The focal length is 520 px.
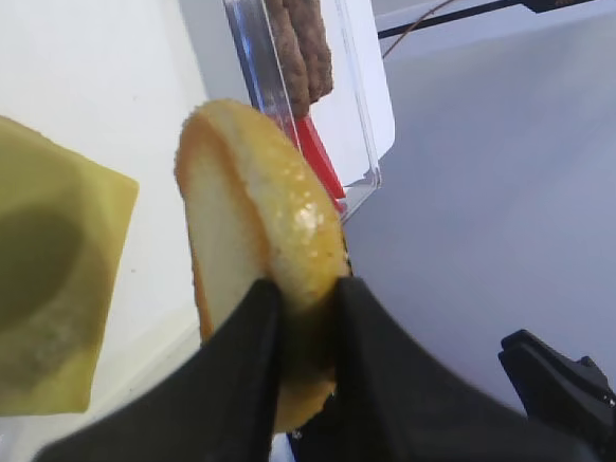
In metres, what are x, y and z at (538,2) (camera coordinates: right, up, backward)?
(0.422, 0.420, -0.952)

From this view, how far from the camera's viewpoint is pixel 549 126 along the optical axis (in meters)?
1.38

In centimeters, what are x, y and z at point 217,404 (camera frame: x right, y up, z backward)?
(-1.2, -2.2, -6.8)

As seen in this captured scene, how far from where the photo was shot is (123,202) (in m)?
0.20

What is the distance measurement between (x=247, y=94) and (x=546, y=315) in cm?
151.9

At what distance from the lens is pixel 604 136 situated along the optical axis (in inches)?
52.98

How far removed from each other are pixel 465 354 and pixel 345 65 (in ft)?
5.04

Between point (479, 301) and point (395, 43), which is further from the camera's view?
point (479, 301)

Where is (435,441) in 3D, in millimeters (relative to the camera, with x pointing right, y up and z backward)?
(14, -23, -57)

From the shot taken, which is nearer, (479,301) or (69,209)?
(69,209)

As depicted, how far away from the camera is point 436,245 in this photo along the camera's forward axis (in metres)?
1.65

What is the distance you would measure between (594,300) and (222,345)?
5.469 ft

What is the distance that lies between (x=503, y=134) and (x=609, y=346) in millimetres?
707

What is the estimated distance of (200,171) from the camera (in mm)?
136

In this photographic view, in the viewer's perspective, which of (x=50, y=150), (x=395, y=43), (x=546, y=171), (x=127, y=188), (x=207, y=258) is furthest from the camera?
(x=546, y=171)

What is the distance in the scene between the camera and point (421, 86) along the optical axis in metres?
1.45

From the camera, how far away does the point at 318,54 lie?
338mm

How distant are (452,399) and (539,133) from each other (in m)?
1.48

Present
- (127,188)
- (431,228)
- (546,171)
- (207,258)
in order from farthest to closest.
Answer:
(431,228)
(546,171)
(127,188)
(207,258)

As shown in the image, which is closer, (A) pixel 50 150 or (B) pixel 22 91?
(A) pixel 50 150

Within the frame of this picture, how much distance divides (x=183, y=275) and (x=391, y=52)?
36.27 inches

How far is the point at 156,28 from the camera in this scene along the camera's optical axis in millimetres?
286

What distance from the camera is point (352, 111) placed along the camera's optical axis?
428mm
